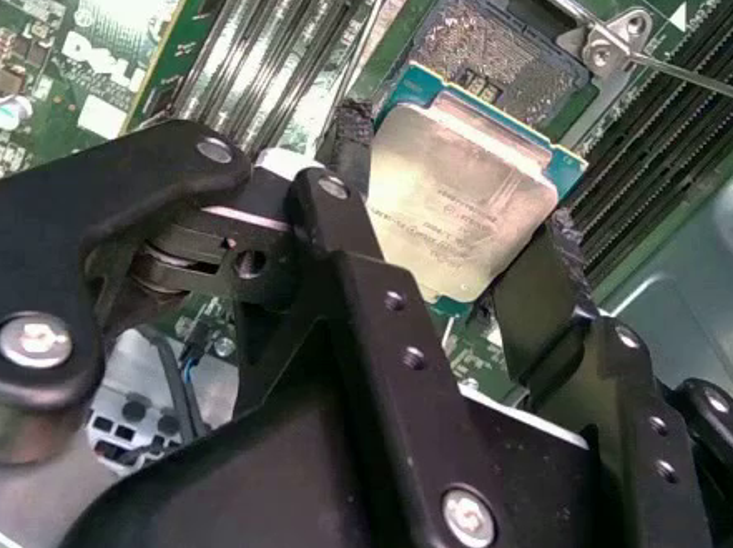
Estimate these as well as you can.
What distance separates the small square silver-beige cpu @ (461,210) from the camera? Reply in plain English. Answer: Seen from the camera, the small square silver-beige cpu @ (461,210) lies at a depth of 0.145 meters.
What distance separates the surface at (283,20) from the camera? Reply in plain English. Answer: Seen from the camera, the surface at (283,20) lies at a depth of 0.189 meters.
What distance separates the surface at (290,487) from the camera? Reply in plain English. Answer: Seen from the camera, the surface at (290,487) lies at a depth of 0.065 meters.
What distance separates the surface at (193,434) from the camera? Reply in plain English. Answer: Seen from the camera, the surface at (193,434) lies at a depth of 0.232 meters.
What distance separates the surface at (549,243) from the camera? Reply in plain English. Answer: Seen from the camera, the surface at (549,243) lies at a depth of 0.143 meters.
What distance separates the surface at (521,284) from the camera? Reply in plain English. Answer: Seen from the camera, the surface at (521,284) lies at a depth of 0.147 meters.
